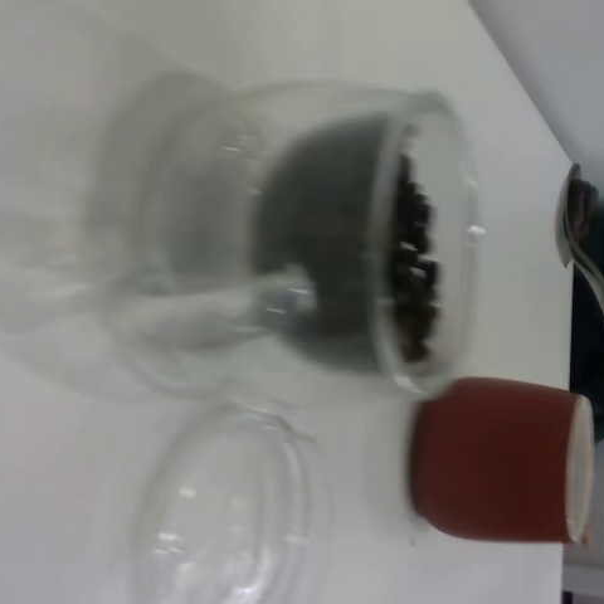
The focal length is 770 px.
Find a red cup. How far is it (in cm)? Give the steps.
Position in the image: (502, 449)
Edges: (498, 541), (507, 380)
Span in the image = sqrt((507 - 498)^2 + (541 - 380)^2) = 161 px
True span: about 8.7 cm
Distance = focal length * true span / span in the image = 770 * 8.7 / 161 = 41.6 cm
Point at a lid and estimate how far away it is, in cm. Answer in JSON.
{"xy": [228, 525], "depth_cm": 27.2}
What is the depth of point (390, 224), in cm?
20.6
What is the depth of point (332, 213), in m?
0.195
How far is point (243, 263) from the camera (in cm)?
22.0
